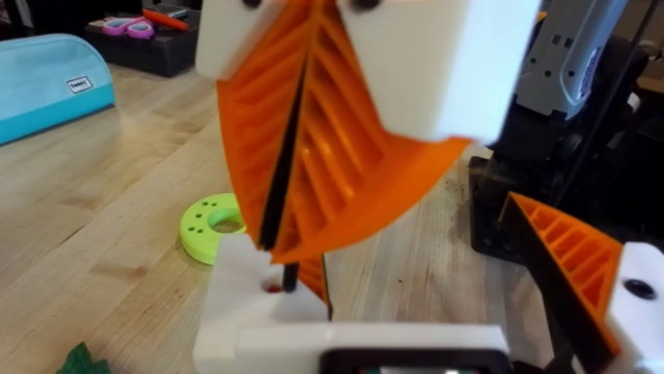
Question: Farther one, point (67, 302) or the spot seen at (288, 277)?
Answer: point (67, 302)

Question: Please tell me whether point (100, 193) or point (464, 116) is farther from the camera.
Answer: point (100, 193)

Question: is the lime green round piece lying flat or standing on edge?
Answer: lying flat

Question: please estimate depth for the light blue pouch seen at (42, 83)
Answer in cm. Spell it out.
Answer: forty-eight centimetres

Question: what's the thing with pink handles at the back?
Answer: a pair of scissors

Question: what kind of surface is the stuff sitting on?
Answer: It's a light wood tabletop with visible grain.

